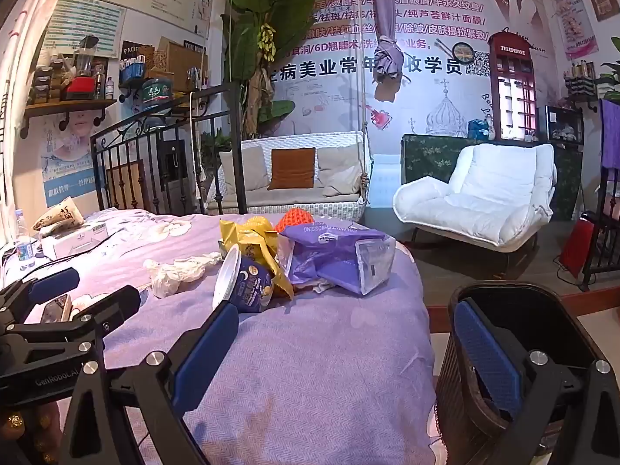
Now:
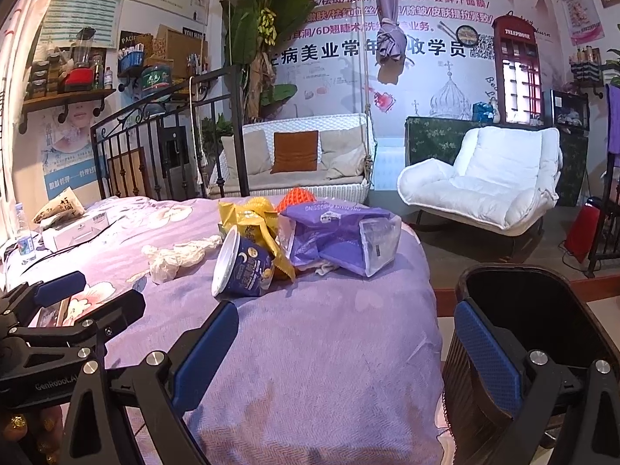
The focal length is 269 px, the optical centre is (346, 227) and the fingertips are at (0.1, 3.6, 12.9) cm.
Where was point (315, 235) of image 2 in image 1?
[313, 254]
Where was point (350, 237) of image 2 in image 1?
[346, 257]
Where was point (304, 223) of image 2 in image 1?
[302, 243]
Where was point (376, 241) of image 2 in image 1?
[371, 261]
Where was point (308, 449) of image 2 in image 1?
[307, 454]
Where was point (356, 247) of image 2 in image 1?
[352, 266]
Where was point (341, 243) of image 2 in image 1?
[337, 262]
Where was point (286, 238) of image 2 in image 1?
[285, 257]
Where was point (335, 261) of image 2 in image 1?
[332, 280]
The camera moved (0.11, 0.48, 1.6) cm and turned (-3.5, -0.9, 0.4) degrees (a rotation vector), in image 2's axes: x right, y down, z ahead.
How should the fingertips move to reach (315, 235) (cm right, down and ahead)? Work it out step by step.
Match in image 1: (313, 254)
Lens distortion: small
Corrected for the turn = (313, 254) rotated by (3.5, 0.9, -0.4) degrees = (318, 238)
Shift in x = 318 - 315 = 3 px, too small to triangulate
Depth: about 33.5 cm
Right of the camera = (x - centre x) * depth / focal length = (315 - 346) * 33.5 / 269 = -3.9 cm
Down from the camera = (y - centre y) * depth / focal length = (235 - 227) * 33.5 / 269 = 1.0 cm
Offset = (right, down, depth) - fingertips = (-3.9, 1.0, 33.5) - (0.1, 3.6, 12.9) = (-4.0, -2.6, 20.6) cm
Between the fingers? no
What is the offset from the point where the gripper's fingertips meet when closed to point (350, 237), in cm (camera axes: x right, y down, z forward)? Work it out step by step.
Match in image 1: (346, 257)
Lens distortion: small
Corrected for the turn = (346, 257) rotated by (3.5, 0.9, -0.4) degrees = (350, 240)
Shift in y = 240 - 237 = 3 px, too small to triangulate
Depth: about 32.5 cm
Right of the camera = (x - centre x) * depth / focal length = (350 - 346) * 32.5 / 269 = 0.5 cm
Down from the camera = (y - centre y) * depth / focal length = (237 - 227) * 32.5 / 269 = 1.2 cm
Offset = (right, down, depth) - fingertips = (0.5, 1.2, 32.5) - (0.1, 3.6, 12.9) = (0.4, -2.4, 19.6) cm
Between the fingers? no
